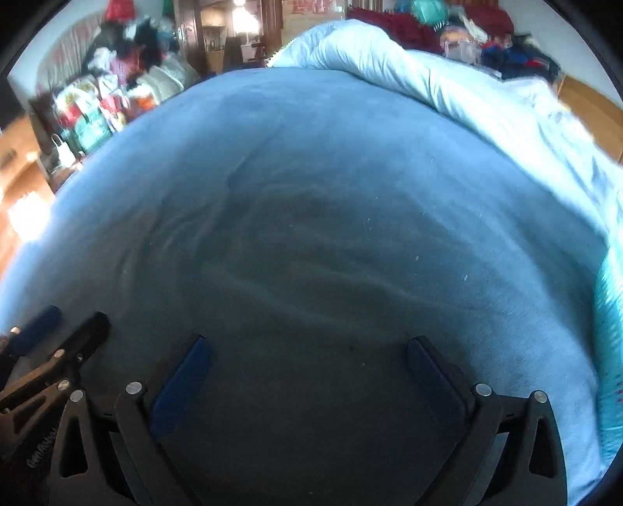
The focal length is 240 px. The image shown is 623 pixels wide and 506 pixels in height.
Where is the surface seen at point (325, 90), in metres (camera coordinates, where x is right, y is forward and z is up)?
(0.045, 0.444, 0.419)

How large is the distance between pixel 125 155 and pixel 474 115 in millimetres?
639

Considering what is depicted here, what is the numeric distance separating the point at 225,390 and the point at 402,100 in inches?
24.54

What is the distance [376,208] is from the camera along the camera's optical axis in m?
0.167

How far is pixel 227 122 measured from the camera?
300 millimetres

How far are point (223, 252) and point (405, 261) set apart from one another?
110 mm

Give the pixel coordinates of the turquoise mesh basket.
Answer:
(609, 331)

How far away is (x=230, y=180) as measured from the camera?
0.633ft

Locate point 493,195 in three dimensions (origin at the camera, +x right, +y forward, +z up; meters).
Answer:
(0.206, 0.196, 0.082)

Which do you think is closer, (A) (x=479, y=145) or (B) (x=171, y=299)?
(B) (x=171, y=299)

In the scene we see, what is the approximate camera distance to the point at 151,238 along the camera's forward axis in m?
0.151

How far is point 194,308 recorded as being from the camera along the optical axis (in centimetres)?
11.6

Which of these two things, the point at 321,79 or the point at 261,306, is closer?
the point at 261,306

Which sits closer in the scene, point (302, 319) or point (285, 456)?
point (285, 456)

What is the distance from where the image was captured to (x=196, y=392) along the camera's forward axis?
0.086 meters

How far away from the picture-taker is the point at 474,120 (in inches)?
12.65

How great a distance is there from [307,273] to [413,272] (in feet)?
0.201

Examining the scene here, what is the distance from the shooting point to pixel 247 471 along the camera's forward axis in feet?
0.227
